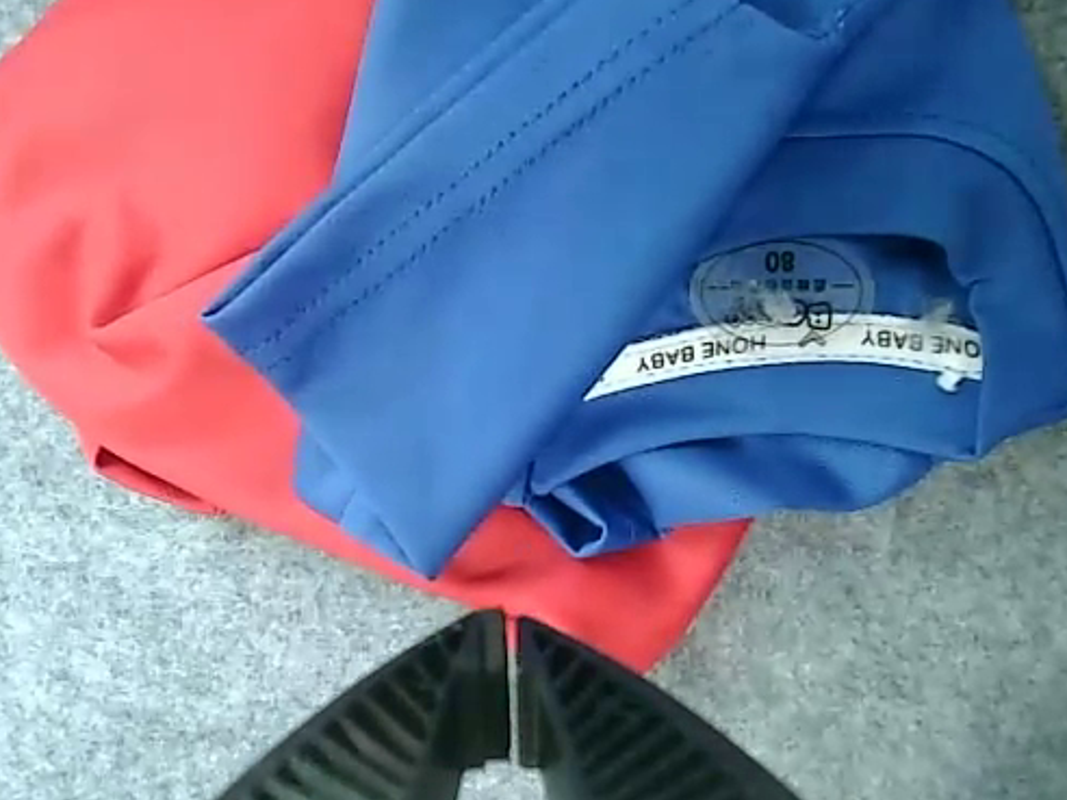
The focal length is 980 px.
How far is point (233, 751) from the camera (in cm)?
26.6
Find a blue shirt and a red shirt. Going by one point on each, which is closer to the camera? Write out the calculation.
Blue shirt: pixel (588, 235), depth ≈ 18.3 cm
Red shirt: pixel (111, 235), depth ≈ 20.9 cm
Compare the depths: 18.3 < 20.9
Closer to the camera: blue shirt
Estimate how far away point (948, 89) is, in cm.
19.2
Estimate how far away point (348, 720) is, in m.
0.11
